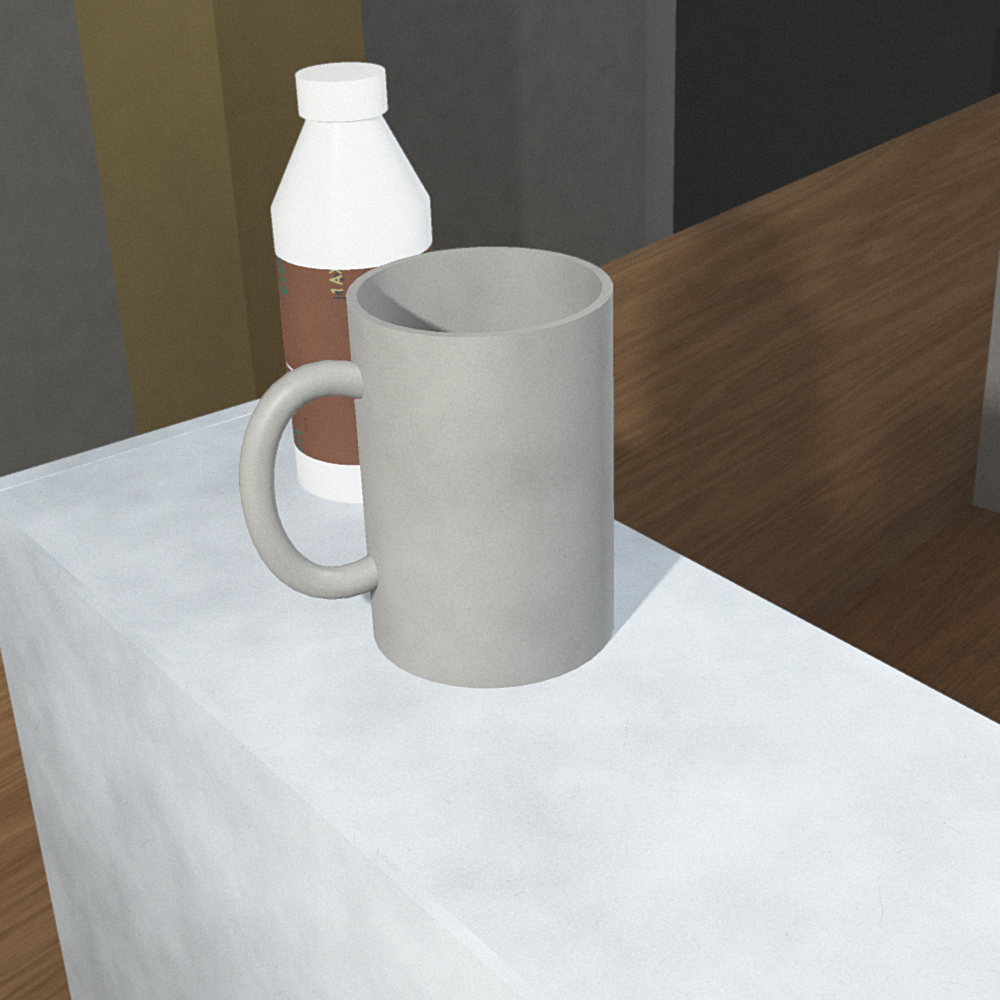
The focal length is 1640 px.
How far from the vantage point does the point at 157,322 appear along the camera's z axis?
1.939m

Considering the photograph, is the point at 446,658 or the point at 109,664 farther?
the point at 109,664

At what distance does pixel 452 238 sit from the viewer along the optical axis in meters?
4.356

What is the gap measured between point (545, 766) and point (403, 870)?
0.055m

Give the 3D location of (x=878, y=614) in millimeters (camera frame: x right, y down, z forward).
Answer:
(376, 114, 1628)

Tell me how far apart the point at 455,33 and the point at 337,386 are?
387.3cm

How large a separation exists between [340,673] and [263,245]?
1.377 meters

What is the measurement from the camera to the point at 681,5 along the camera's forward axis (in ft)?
8.327

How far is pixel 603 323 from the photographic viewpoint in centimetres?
45.2

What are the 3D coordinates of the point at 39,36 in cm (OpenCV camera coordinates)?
(-91.4, -92.0, 324.9)

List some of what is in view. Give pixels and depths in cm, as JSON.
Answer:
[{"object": "mug", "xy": [467, 463], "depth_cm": 44.7}]

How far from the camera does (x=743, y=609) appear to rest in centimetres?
51.5

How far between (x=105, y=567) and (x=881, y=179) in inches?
42.03

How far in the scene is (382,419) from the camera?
45.4 cm

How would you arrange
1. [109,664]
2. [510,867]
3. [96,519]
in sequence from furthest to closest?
1. [96,519]
2. [109,664]
3. [510,867]

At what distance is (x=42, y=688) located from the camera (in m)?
0.608

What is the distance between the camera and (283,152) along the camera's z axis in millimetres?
1794

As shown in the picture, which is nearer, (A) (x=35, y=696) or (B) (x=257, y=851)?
(B) (x=257, y=851)
